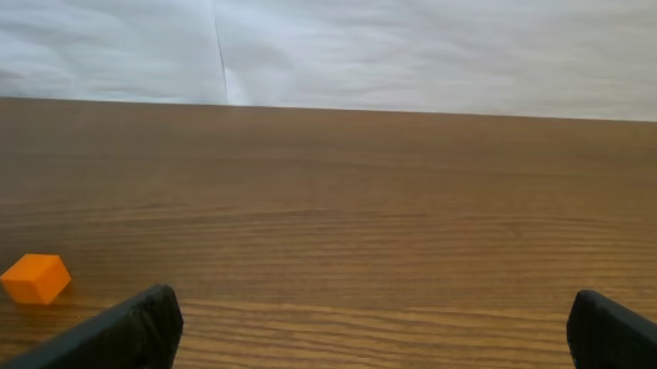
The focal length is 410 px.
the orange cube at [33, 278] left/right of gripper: Left
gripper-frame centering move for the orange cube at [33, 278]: 25.0 cm to the left; 12.4 cm down
